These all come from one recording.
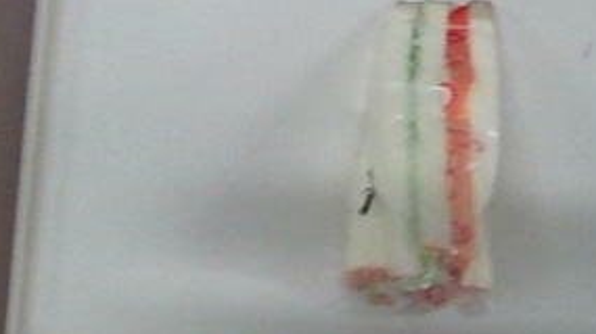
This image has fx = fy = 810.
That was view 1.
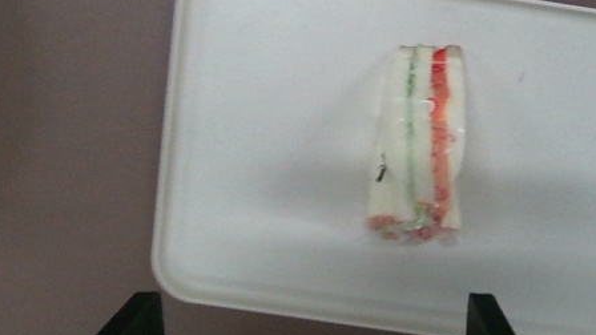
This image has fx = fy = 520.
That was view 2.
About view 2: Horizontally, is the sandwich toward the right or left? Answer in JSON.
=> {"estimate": "right"}
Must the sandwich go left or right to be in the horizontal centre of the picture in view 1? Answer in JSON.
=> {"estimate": "left"}
